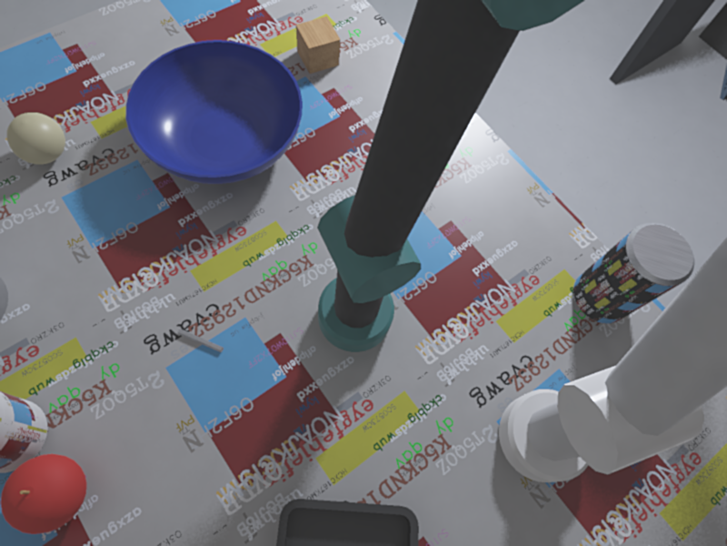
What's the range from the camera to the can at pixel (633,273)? 19.5 in.
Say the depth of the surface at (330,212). 15.8 in.
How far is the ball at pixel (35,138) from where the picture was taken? 22.6 in.
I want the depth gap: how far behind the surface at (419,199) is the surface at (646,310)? 11.2 in.
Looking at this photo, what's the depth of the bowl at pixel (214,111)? 26.1 in.
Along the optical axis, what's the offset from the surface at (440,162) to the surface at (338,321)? 9.6 in.
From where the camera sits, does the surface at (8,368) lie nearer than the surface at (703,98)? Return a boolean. True
